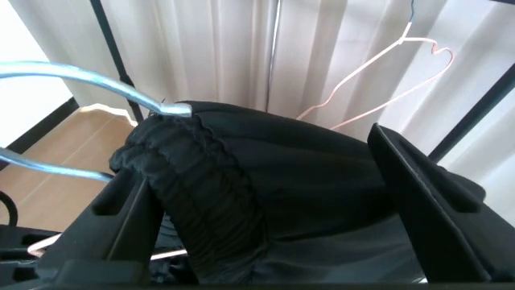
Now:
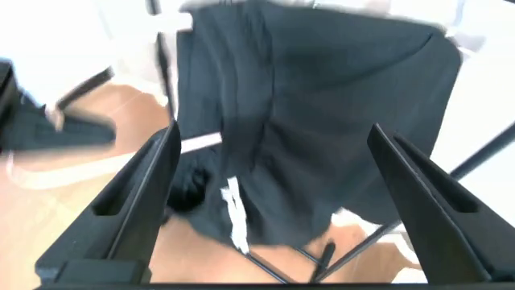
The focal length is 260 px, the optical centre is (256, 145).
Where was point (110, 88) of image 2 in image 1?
[80, 116]
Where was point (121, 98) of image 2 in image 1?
[91, 128]
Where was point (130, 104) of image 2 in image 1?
[102, 131]
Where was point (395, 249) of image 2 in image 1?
hidden
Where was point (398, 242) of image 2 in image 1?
hidden
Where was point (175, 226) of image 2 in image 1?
hidden
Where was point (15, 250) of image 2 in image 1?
out of view
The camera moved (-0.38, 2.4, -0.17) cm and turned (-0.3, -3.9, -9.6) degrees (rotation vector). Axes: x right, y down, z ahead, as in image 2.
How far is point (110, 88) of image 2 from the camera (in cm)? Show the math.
Match in image 1: (80, 116)
Lens distortion: small
Corrected for the turn = (80, 116) rotated by (0.3, 3.9, 9.6) degrees = (111, 90)
Disparity in y = 90 - 88 = 2 px, too small to triangulate
Depth by eye: about 161.7 cm
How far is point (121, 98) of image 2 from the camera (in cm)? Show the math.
Match in image 1: (91, 128)
Lens distortion: small
Corrected for the turn = (91, 128) rotated by (0.3, 3.9, 9.6) degrees = (120, 103)
Disparity in y = 103 - 98 = 5 px, too small to triangulate
Depth by eye: about 157.9 cm
